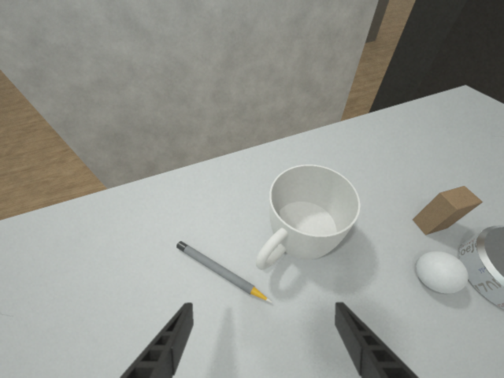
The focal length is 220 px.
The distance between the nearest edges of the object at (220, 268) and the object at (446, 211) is 8 in.
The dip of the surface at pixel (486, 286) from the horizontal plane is 90°.
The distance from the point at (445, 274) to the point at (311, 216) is 5 in.
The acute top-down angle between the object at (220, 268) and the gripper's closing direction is 31°.
